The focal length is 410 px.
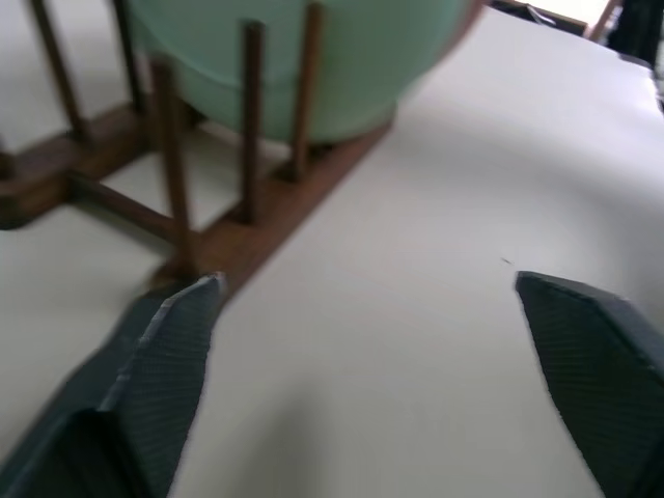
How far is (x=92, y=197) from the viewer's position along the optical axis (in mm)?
181

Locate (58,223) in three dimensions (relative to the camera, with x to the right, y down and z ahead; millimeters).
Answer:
(-120, -12, 178)

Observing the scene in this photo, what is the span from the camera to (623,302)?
0.073 m

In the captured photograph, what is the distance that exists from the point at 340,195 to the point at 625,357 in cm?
17.2

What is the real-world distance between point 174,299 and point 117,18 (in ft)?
0.570

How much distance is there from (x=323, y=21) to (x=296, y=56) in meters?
0.019

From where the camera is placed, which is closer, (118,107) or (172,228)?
(172,228)

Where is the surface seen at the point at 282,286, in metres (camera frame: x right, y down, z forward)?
(-0.021, 0.015, 0.174)

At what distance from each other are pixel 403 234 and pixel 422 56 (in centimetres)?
8.4

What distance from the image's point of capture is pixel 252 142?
0.483 feet

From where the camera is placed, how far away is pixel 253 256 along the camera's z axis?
168 mm

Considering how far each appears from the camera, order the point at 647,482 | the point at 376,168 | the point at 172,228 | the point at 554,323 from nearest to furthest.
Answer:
1. the point at 647,482
2. the point at 554,323
3. the point at 172,228
4. the point at 376,168

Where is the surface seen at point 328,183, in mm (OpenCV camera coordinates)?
(-2, -35, 214)

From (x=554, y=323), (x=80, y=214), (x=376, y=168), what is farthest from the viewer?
(x=376, y=168)

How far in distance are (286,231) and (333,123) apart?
54 mm

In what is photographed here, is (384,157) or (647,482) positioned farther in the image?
(384,157)

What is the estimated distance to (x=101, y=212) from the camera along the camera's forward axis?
0.186 m

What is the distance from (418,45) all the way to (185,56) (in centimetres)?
10.6

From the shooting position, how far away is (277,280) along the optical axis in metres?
0.176

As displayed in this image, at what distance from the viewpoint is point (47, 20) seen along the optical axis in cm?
16.0

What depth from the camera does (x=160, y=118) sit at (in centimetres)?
10.5

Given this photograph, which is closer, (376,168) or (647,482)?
(647,482)

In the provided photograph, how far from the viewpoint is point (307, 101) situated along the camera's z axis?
0.550 ft
